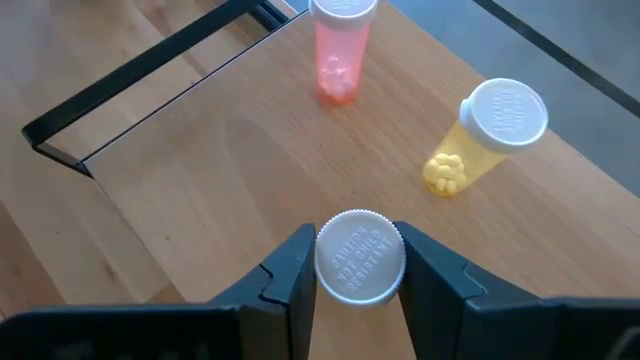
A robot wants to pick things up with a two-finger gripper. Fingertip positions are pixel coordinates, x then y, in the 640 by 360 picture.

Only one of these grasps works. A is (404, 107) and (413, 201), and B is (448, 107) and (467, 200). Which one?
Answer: B

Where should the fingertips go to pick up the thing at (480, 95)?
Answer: [[425, 113], [516, 192]]

